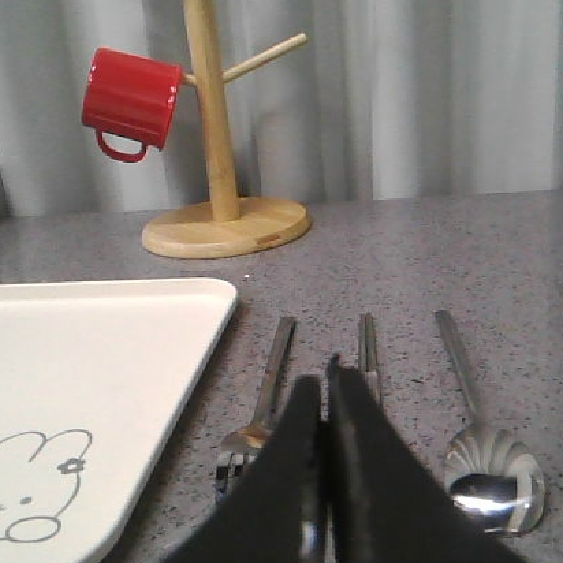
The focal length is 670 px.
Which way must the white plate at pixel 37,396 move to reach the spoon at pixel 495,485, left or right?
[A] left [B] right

B

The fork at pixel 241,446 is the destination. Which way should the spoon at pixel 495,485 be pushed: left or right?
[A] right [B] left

B

